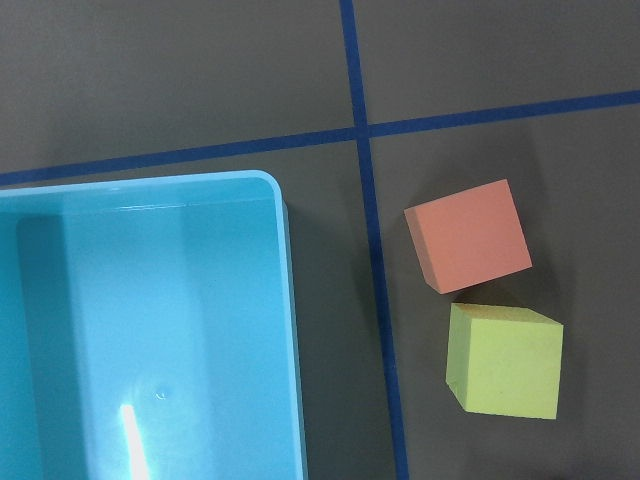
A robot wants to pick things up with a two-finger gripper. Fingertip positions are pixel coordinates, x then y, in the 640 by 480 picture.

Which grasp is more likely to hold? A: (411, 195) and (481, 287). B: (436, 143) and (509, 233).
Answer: A

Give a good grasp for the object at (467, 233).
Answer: [[457, 177], [479, 289]]

